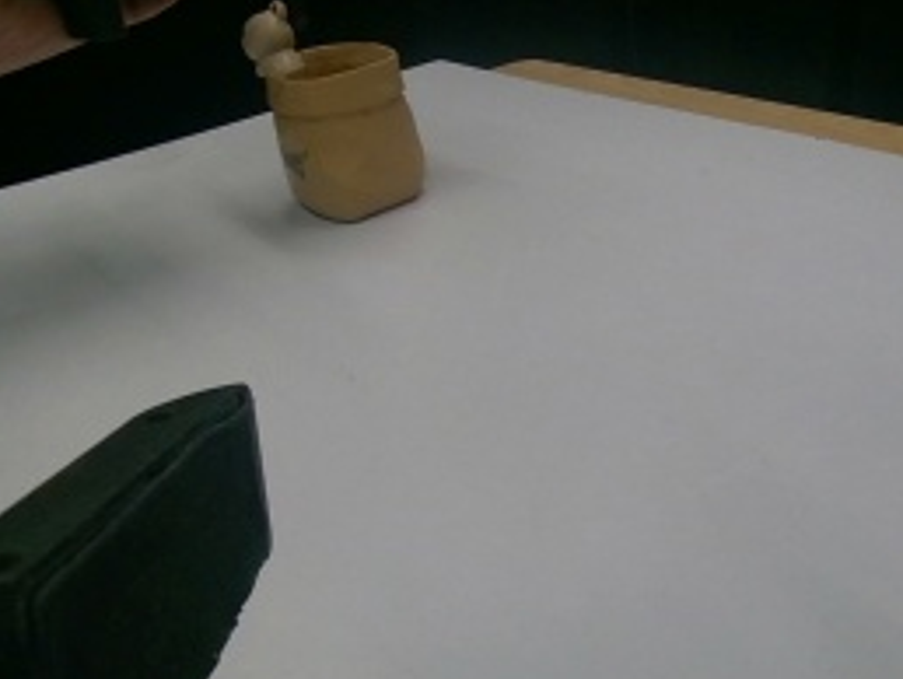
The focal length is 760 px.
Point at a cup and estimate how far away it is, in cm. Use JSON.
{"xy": [344, 134], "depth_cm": 39.1}
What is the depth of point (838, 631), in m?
0.185
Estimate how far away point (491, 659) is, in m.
0.187
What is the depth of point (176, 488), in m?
0.071
